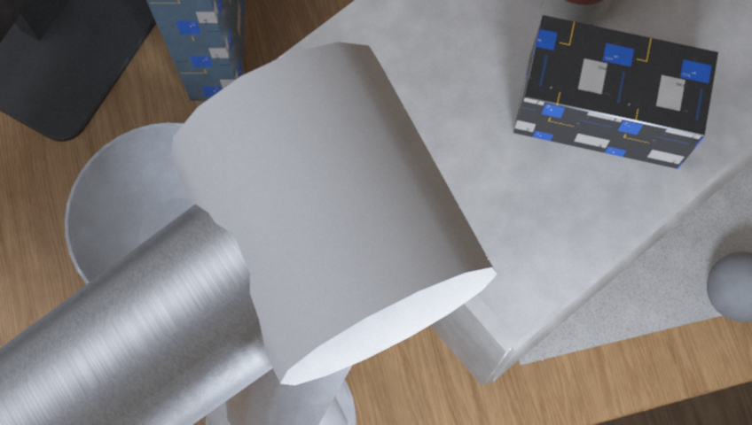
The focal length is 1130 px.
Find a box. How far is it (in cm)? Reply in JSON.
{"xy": [616, 92], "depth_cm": 84.1}
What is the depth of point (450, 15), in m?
0.945
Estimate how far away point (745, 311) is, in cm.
103.9
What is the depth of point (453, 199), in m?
0.480
